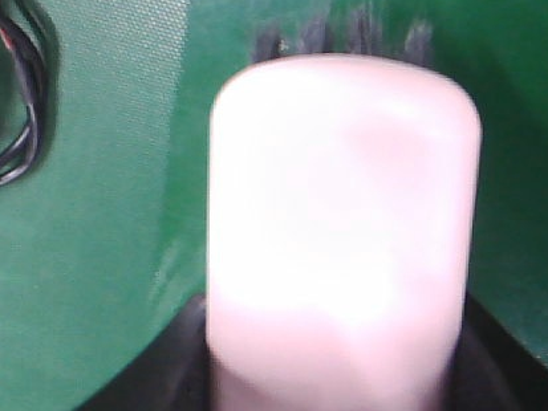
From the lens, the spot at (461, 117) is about 3.8 inches away.
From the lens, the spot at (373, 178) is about 3.8 inches away.
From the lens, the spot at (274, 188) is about 3.8 inches away.
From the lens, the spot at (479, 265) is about 7.5 inches away.
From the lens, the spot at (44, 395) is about 9.6 inches away.
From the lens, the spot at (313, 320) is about 4.0 inches away.
